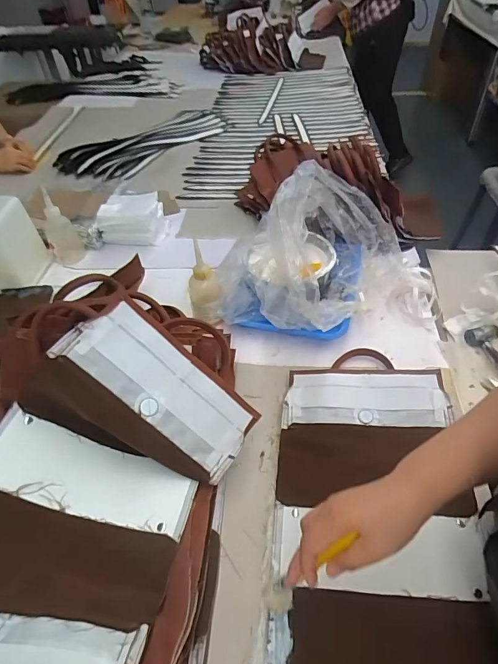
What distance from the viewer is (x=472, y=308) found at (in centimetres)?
74.8

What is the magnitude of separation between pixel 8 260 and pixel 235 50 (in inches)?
67.41

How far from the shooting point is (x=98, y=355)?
46.9 cm

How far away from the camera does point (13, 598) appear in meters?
0.348

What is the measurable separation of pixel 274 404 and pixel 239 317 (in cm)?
17.4

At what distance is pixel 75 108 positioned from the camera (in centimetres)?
171.1

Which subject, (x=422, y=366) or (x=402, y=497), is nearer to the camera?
(x=402, y=497)

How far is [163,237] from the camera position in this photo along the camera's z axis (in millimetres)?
972

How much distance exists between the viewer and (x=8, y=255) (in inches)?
31.30

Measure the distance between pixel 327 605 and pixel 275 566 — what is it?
0.228 ft

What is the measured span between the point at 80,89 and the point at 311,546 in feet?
6.898

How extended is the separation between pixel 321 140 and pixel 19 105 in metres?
1.356

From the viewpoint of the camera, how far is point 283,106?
1.595 m

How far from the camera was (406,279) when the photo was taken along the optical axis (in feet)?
2.382

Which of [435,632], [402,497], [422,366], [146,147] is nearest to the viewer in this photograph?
[402,497]

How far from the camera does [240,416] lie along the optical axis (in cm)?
51.9

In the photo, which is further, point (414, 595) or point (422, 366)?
point (422, 366)

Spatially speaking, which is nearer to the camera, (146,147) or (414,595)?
(414,595)

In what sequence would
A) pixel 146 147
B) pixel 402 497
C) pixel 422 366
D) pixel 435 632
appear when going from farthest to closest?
pixel 146 147, pixel 422 366, pixel 435 632, pixel 402 497

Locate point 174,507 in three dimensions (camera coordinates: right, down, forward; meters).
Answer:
(-0.087, 0.204, 0.467)

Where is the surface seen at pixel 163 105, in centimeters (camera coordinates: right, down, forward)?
(-36.5, -96.6, 176.3)

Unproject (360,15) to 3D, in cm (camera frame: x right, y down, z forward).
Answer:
(61.8, -174.9, 226.6)

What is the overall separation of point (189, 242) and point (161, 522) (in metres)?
0.685
